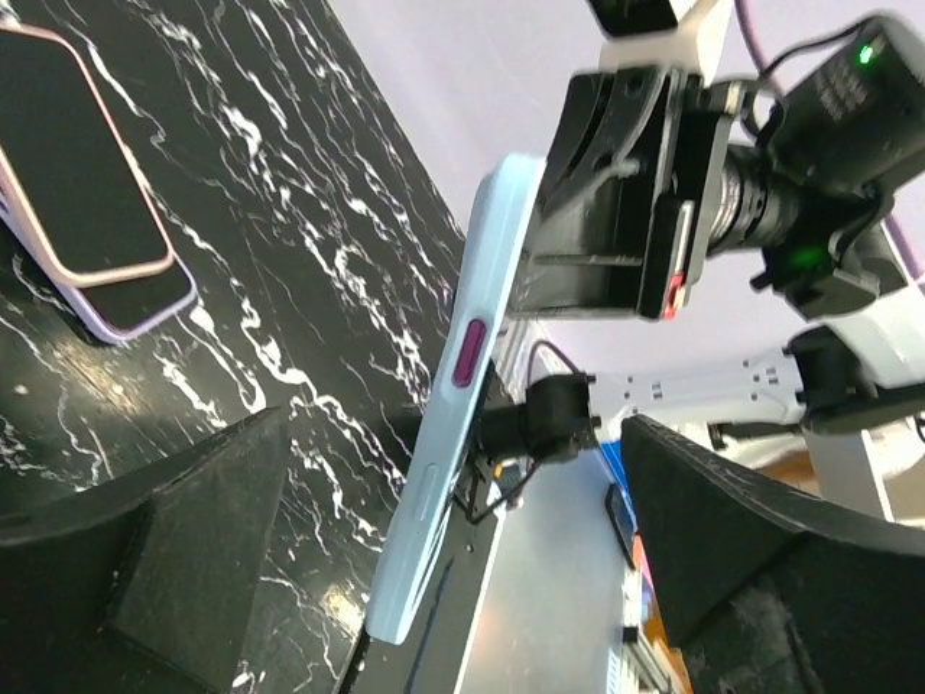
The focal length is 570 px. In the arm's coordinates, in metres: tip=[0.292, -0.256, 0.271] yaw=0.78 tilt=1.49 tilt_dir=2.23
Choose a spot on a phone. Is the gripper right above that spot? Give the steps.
Phone: pixel (81, 206)
Going straight down, the gripper lands at: (21, 546)
Error right in the image: about -0.050 m (measured parallel to the ground, though from here the point appears right of the landing spot)
Error up in the image: about 0.174 m
Image right, in the arm's axes = (cos(yaw), sin(yaw)) = (cos(0.78), sin(0.78)) = (0.711, 0.703)
Image up, in the arm's axes = (-sin(yaw), cos(yaw)) = (-0.703, 0.711)
Move = error right * image right + error up * image up = -0.050 * (0.711, 0.703) + 0.174 * (-0.703, 0.711) = (-0.158, 0.089) m
Goal = tip + move = (0.292, -0.256) + (-0.158, 0.089) = (0.134, -0.167) m
Distance to move = sqrt((-0.158)^2 + 0.089^2) = 0.181 m
Lined up (within 0.02 m)? 0.181 >= 0.02, so no
